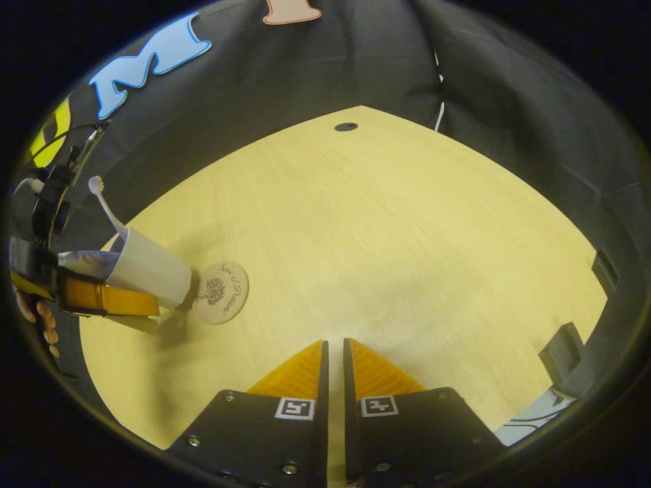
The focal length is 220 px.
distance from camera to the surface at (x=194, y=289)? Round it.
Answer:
26 cm.
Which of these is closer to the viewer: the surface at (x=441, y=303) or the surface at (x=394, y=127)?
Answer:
The surface at (x=441, y=303).
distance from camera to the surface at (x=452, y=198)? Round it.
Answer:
25 cm.
